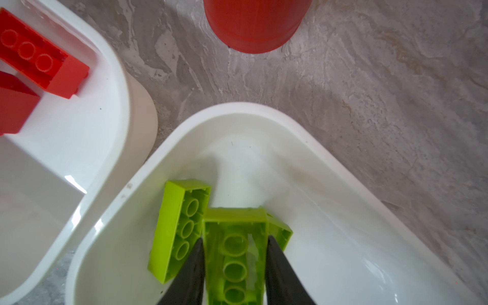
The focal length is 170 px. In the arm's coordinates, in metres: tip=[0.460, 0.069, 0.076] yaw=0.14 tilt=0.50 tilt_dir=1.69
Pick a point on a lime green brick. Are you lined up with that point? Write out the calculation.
Lime green brick: at (234, 271)
Going straight down, the gripper lands at: (236, 247)
Error right in the image ~ -0.001 m
Error up in the image ~ -0.004 m
Image right, in the arm's axes = (cos(yaw), sin(yaw)) = (cos(0.14), sin(0.14)) = (0.990, 0.140)
Image up, in the arm's axes = (-sin(yaw), cos(yaw)) = (-0.140, 0.990)
Move = error right * image right + error up * image up = -0.001 * (0.990, 0.140) + (-0.004) * (-0.140, 0.990) = (0.000, -0.004) m
Target = tip + move = (0.460, 0.069) + (0.000, -0.004) = (0.460, 0.065) m
Length of the move = sqrt(0.000**2 + (-0.004)**2) = 0.004 m
Lined up (within 0.02 m)? 0.004 < 0.02, so yes
